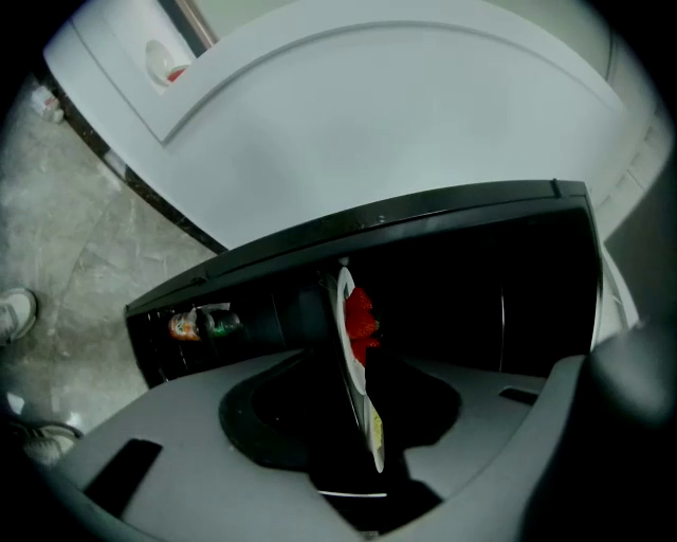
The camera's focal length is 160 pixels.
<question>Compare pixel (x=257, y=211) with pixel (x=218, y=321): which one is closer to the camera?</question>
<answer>pixel (x=218, y=321)</answer>
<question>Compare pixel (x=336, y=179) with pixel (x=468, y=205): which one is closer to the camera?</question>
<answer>pixel (x=468, y=205)</answer>
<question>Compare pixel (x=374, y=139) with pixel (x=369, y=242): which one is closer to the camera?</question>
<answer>pixel (x=369, y=242)</answer>
